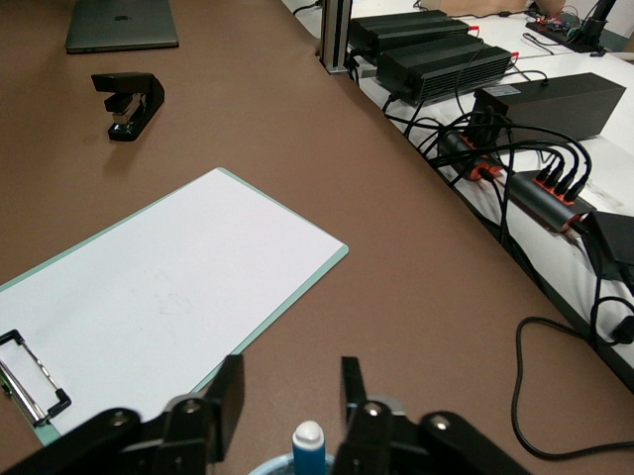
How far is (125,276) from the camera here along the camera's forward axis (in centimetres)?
38.2

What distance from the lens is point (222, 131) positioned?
582mm

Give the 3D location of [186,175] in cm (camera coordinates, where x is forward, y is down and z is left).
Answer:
(50.2, -8.4, 17.4)

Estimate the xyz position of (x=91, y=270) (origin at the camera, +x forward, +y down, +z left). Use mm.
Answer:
(385, 32, 230)

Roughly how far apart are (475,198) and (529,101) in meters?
0.176

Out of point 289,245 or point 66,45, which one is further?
point 66,45

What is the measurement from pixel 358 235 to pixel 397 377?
0.171m

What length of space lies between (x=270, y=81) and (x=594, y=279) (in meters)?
0.593

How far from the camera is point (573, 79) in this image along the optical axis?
0.612m

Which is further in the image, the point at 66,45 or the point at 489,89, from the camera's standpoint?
the point at 66,45

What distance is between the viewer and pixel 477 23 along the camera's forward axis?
3.396 feet

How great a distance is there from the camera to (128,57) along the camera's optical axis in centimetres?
74.7

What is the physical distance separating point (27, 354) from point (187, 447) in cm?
31.3

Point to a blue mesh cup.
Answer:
[265, 465]

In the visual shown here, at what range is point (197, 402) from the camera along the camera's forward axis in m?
0.118

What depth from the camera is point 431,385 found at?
1.067ft

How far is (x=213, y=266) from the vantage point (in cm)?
39.8

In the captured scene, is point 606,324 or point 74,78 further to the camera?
point 74,78

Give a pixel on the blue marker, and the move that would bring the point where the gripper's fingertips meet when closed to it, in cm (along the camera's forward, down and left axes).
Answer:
[308,448], offset (1.9, 4.1, -0.6)
